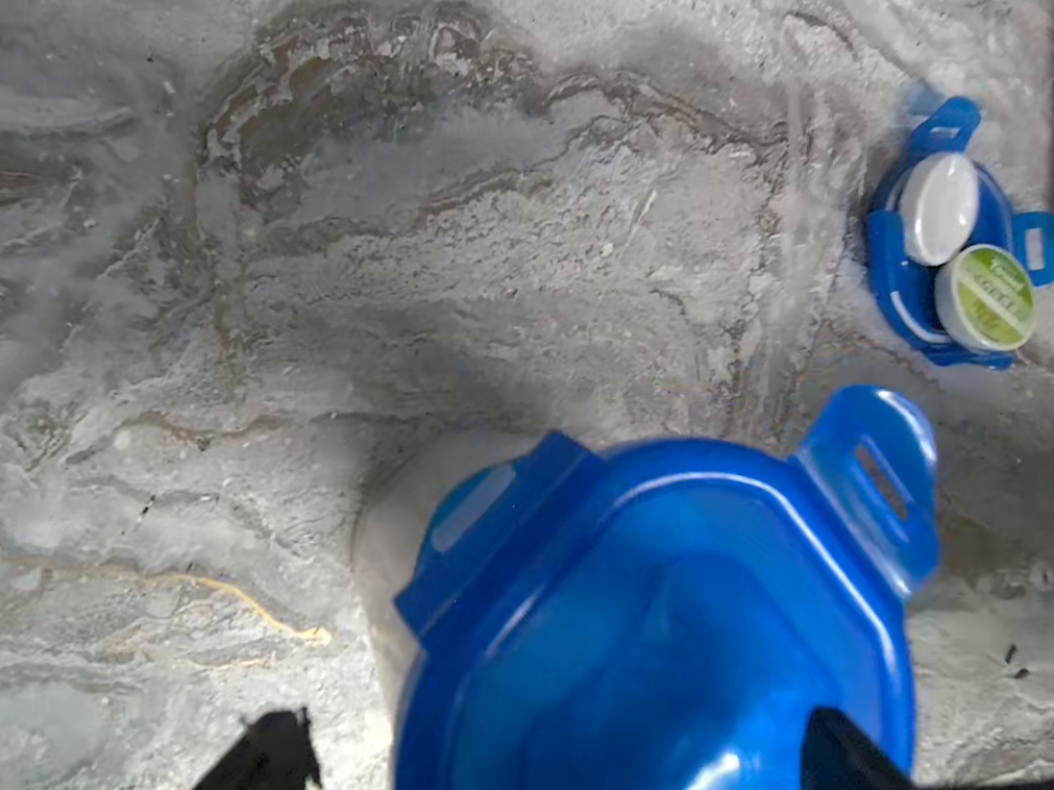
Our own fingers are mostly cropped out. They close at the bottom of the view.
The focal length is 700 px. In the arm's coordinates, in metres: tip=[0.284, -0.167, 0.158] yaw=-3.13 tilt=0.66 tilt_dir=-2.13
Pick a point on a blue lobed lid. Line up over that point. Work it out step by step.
Blue lobed lid: at (654, 686)
Going straight down, the gripper lands at: (539, 734)
Gap right in the picture ≈ 0.017 m
Gap up in the picture ≈ 0.005 m
Picture right, in the arm's axes = (cos(yaw), sin(yaw)) = (cos(-3.13), sin(-3.13)) = (-1.000, -0.012)
Picture up, in the arm's axes = (-sin(yaw), cos(yaw)) = (0.012, -1.000)
Move = gap right · picture right + gap up · picture up = 0.017 · (-1.000, -0.012) + 0.005 · (0.012, -1.000) = (-0.017, -0.005) m
New position = tip + move = (0.284, -0.167) + (-0.017, -0.005) = (0.267, -0.172) m
Length of the move = √((-0.017)² + (-0.005)²) = 0.018 m
Lined up before the move (within 0.02 m)? 0.018 < 0.02, so yes
